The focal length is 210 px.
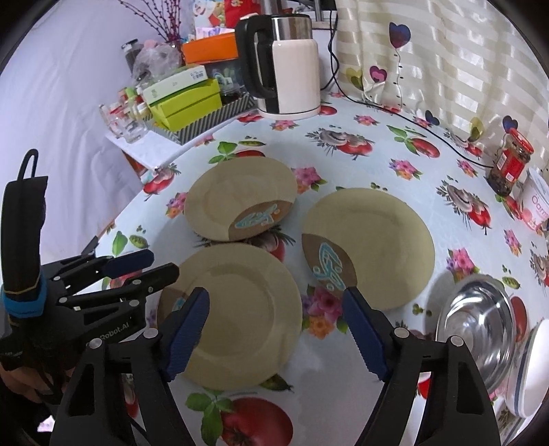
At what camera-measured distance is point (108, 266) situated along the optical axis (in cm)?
14.8

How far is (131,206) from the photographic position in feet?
1.02

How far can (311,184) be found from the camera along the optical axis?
27.8cm

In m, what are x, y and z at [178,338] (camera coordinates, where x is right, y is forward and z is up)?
(-0.039, 0.072, -0.043)

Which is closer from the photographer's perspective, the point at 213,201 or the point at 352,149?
the point at 213,201

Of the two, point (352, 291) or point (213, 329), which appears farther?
point (213, 329)

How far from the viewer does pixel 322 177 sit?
0.929 ft

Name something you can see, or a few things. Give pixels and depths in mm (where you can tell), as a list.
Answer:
- jar (511,161)
- steel bowl (477,323)
- white kettle (285,65): 301 mm
- upturned white bowl (535,371)
- tub (539,206)

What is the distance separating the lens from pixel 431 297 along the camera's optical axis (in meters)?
0.17

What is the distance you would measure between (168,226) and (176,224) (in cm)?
1.4

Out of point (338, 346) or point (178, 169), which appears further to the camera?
point (178, 169)

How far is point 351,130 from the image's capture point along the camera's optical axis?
35.5 centimetres

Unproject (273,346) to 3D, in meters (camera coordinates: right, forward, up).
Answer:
(-0.001, 0.164, -0.098)

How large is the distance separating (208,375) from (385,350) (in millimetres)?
158

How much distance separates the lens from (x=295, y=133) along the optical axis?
14.16 inches

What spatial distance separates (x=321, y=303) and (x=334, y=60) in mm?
539

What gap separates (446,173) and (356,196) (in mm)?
216

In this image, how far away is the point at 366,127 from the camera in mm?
360
